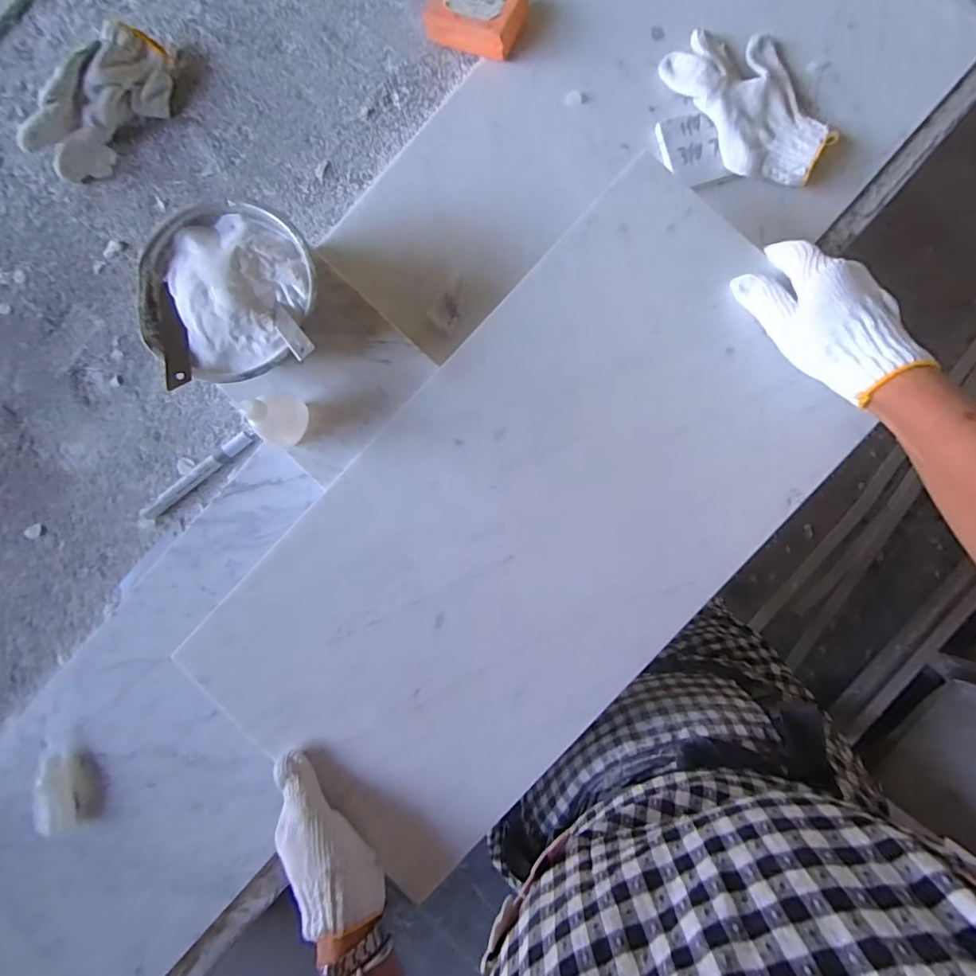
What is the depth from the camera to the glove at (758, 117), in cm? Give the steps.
Edges: (695, 29), (805, 184)
Actual size across the view ≈ 19.3 cm
Size in the image = sqrt((805 - 695)^2 + (184 - 29)^2) = 190 px
Focal length ≈ 460 px
Depth = focal length * actual size / size in the image = 460 * 19.3 / 190 = 46.7 cm
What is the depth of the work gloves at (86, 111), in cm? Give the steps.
Edges: (27, 152), (147, 34)
Actual size across the view ≈ 17.9 cm
Size in the image = sqrt((147 - 27)^2 + (152 - 34)^2) = 168 px
Depth = focal length * actual size / size in the image = 460 * 17.9 / 168 = 49.0 cm
